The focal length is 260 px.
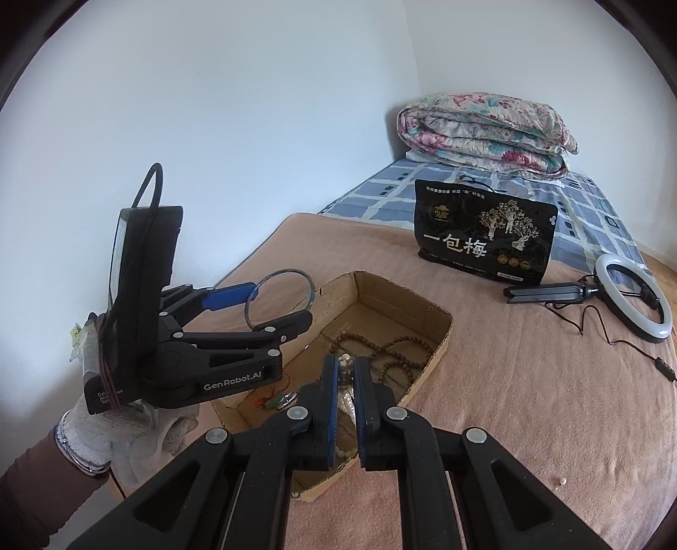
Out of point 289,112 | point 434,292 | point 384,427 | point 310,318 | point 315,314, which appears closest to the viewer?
point 384,427

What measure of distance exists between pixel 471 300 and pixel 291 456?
37.6cm

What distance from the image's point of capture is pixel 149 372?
0.336 ft

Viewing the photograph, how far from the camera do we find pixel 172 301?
0.622 feet

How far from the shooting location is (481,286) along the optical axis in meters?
0.383

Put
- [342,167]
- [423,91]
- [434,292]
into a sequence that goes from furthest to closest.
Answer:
[423,91] → [342,167] → [434,292]

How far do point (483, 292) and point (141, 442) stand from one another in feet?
1.515

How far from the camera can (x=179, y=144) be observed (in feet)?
1.150

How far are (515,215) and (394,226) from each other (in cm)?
28.2

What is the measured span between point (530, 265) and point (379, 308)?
0.818 ft

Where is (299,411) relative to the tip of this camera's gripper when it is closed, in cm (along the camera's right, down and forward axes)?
(-1.4, 0.1, -5.3)

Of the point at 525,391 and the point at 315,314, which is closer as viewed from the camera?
the point at 525,391

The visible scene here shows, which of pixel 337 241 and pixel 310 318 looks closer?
pixel 310 318

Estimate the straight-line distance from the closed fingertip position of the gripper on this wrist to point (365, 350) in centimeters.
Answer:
20.5

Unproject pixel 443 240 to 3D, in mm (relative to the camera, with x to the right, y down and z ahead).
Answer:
(170, -88, 401)

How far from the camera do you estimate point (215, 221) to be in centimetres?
47.7

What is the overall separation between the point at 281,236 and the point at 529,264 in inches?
20.20

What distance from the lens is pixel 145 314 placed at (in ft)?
0.329

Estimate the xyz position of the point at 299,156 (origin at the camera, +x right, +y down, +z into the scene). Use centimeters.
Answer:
(-10.7, -35.7, 60.5)

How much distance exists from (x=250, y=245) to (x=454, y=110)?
0.850 metres

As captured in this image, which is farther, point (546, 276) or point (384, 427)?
point (546, 276)

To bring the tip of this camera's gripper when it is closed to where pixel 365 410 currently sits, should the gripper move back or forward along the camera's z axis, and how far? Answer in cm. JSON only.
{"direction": "back", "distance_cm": 5.2}

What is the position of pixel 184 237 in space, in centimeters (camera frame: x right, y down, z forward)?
(-30.0, -10.8, 43.0)

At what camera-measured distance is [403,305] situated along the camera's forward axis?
1.099 feet

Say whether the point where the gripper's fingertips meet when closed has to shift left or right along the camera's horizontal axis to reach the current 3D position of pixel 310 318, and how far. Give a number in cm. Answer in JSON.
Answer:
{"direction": "left", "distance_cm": 2.5}

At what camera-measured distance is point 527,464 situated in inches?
7.03

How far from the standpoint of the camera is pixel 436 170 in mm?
851
